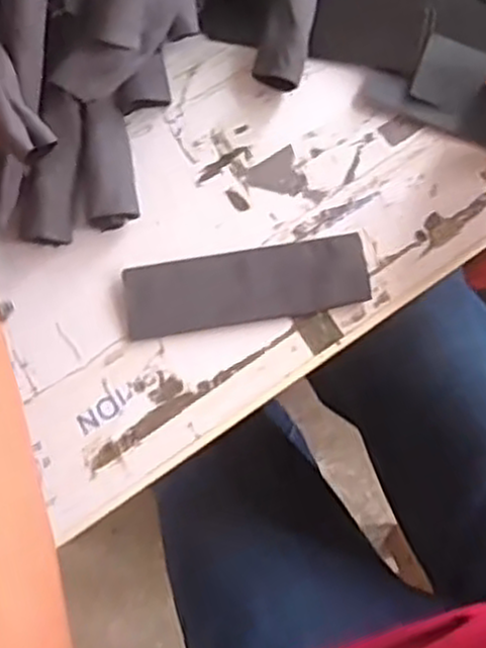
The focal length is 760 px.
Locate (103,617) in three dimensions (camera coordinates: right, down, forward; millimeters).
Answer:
(-205, 422, 1233)

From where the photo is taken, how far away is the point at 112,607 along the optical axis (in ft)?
4.06

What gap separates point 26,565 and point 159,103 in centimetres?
28.8

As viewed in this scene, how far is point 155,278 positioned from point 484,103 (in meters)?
0.24

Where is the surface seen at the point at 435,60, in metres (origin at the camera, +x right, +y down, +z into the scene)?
(0.128, -0.174, 0.475)

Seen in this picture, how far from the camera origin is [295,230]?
0.48 metres

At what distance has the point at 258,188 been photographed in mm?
486

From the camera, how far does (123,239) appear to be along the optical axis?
48.0 centimetres

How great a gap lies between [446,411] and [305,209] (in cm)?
16.6

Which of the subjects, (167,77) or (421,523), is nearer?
(167,77)

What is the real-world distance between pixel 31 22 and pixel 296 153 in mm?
185

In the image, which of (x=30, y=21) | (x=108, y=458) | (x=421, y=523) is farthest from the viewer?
(x=421, y=523)

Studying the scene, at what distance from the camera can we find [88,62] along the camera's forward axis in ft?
1.37

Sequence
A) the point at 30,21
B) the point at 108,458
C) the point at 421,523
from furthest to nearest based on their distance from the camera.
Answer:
the point at 421,523, the point at 108,458, the point at 30,21

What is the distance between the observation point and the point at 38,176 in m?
0.46

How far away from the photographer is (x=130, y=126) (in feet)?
1.61

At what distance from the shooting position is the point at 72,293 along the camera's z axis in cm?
48.1

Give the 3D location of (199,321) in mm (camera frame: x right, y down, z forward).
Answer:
(-27, -3, 479)

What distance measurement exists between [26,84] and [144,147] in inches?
4.04

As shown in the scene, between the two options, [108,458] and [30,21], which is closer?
[30,21]

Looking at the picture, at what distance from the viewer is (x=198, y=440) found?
1.542ft

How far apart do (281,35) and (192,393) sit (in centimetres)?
23.2

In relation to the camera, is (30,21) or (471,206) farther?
(471,206)
